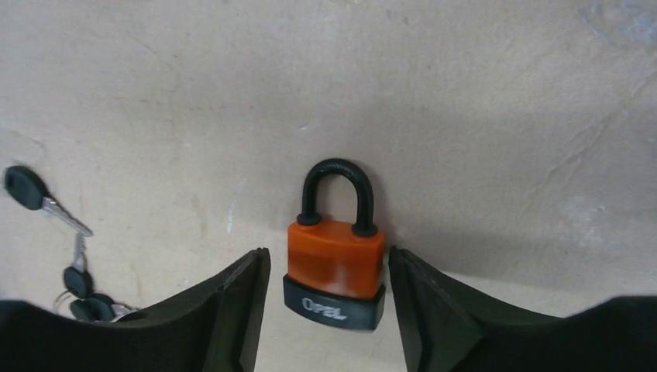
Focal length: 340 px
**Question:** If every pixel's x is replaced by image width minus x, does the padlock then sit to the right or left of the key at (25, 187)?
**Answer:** Left.

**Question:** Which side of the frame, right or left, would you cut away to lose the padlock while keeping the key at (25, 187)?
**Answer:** Right.

